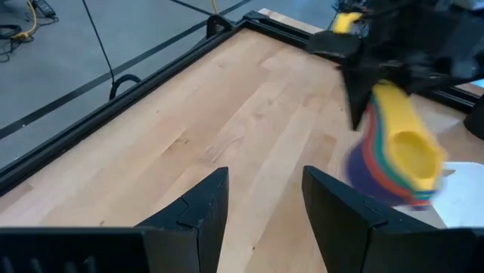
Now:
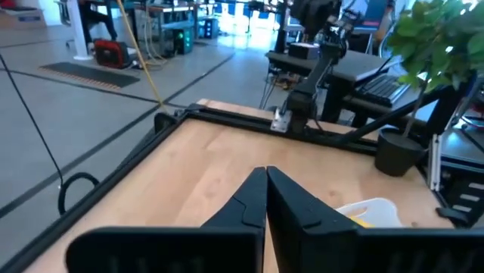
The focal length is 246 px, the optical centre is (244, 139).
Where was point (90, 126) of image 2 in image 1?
[142, 31]
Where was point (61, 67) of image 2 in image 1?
out of view
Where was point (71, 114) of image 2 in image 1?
[125, 15]
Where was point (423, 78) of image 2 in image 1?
out of view
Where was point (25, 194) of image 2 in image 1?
[83, 87]
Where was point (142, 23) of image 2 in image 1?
out of view
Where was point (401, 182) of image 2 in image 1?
out of view
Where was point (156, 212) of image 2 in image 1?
[198, 122]
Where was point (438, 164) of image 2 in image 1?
out of view
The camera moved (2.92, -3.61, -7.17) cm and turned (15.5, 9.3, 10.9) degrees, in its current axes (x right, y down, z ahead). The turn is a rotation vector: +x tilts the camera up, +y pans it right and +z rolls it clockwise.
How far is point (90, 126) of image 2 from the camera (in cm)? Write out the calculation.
Same point in image 1: (142, 31)
Lens distortion: small
Corrected for the turn = (142, 31) rotated by (-15.5, -9.3, -10.9) degrees = (87, 122)
Shift in y = 122 - 126 = -4 px, too small to triangulate
Estimated depth: about 227.2 cm
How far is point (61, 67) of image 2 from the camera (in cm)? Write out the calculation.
Same point in image 1: out of view, so can't triangulate
Estimated depth: about 343.1 cm
